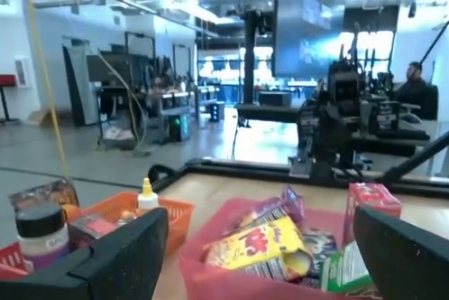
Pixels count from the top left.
<question>You're looking through the wrist camera. How would you move to aim straight at the orange bin located at (4, 260)?
(1) left 28 cm and down 17 cm (2) right 28 cm and down 17 cm (3) right 28 cm and up 17 cm (4) left 28 cm and up 17 cm</question>
<answer>1</answer>
<question>Would the orange bin located at (4, 260) remain out ahead of the end effector after it moves 40 cm forward?
(1) No (2) Yes</question>
<answer>1</answer>
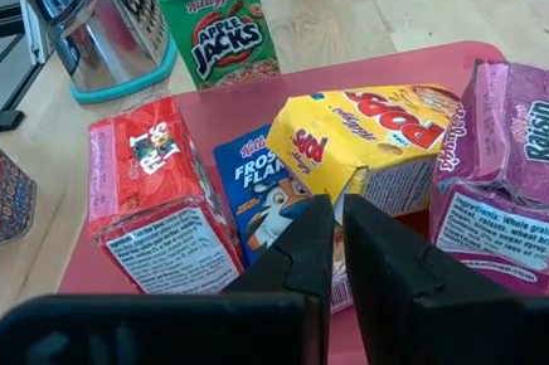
<question>You're looking through the wrist camera. How would you move to aim straight at the red cereal box located at (161, 230)?
(1) right 6 cm and up 3 cm (2) left 6 cm and up 3 cm (3) left 6 cm and down 3 cm (4) right 6 cm and down 3 cm</question>
<answer>3</answer>
<question>Would the red cereal box located at (161, 230) remain out ahead of the end effector after it moves 2 cm forward?
(1) No (2) Yes</question>
<answer>2</answer>
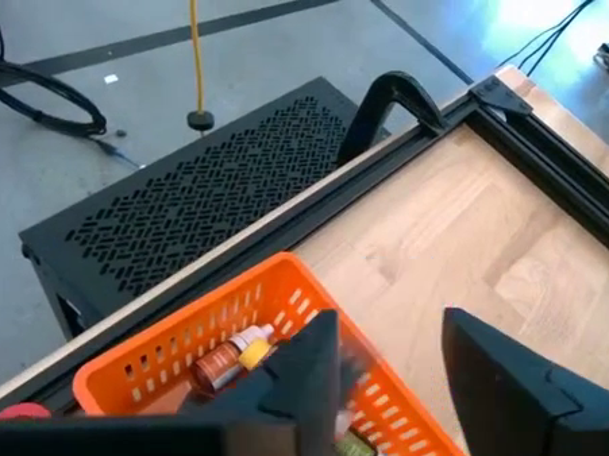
<question>Would the orange bin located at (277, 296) remain out ahead of the end effector after it moves 6 cm forward?
(1) Yes (2) No</question>
<answer>1</answer>
